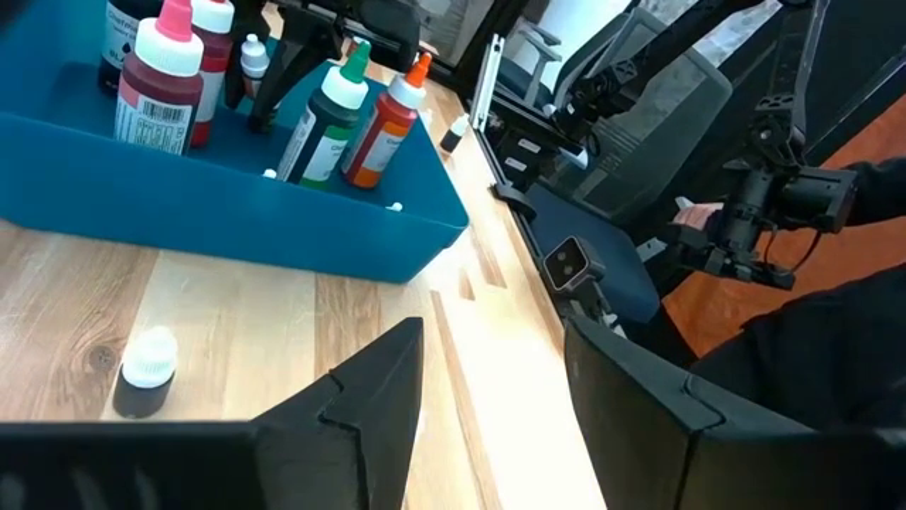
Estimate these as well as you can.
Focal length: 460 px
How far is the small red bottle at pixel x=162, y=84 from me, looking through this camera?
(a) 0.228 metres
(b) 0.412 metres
(a)
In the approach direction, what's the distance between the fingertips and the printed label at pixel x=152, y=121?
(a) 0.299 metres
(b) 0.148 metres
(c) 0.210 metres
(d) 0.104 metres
(b)
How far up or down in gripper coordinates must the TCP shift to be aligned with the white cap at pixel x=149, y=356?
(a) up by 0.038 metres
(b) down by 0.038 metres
(b)
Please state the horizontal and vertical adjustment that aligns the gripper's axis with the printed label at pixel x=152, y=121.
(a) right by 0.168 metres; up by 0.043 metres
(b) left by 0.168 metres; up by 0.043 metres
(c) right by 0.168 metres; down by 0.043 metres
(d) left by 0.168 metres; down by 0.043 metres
(b)
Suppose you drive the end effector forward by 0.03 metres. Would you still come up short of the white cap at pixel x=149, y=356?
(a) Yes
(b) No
(a)
